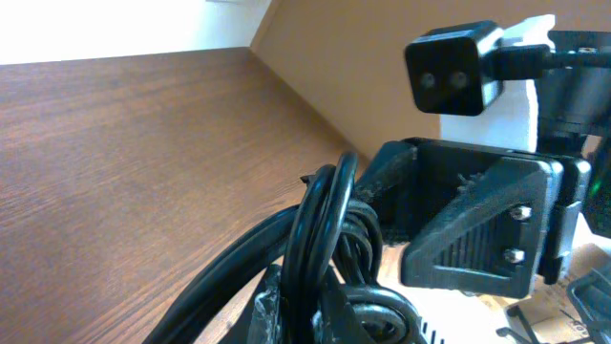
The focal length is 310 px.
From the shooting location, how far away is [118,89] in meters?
0.539

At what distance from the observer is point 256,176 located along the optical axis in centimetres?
58.6

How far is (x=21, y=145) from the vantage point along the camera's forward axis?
0.388 metres

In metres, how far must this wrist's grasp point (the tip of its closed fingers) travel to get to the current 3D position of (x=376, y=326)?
0.045

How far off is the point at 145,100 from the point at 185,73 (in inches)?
5.90

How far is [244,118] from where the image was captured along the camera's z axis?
2.246 ft

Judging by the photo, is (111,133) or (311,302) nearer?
(311,302)

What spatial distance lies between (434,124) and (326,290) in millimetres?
778

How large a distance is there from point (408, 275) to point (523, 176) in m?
0.068

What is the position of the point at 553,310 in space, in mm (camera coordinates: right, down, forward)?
(1625, 903, 2016)

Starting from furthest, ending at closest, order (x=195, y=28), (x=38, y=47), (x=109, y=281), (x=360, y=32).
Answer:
(x=360, y=32) → (x=195, y=28) → (x=38, y=47) → (x=109, y=281)

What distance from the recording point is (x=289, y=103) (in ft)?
2.770

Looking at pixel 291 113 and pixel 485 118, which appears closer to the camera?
pixel 485 118

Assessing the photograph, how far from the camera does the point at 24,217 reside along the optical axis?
34.1 centimetres

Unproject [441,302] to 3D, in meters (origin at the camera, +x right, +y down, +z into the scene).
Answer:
(0.281, 0.269, 0.639)

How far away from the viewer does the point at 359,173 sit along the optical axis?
0.795 metres

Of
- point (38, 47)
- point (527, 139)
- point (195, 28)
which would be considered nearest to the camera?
point (527, 139)

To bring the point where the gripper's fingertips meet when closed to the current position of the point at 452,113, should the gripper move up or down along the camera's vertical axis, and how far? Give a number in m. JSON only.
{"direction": "up", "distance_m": 0.066}

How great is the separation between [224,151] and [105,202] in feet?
0.744

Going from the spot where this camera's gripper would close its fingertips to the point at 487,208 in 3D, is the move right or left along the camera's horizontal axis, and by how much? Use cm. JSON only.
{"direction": "right", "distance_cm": 7.8}

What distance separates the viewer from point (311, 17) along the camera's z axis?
2.714 ft

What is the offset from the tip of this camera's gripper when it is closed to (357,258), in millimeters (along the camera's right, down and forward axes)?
(20, -2, 20)

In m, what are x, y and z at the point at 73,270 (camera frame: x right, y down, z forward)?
(-0.253, 0.107, 0.334)

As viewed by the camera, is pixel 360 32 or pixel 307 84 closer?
pixel 360 32

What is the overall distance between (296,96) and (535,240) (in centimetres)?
80.7

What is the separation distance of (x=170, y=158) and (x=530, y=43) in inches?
19.21

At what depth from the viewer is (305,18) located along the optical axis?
32.98 inches
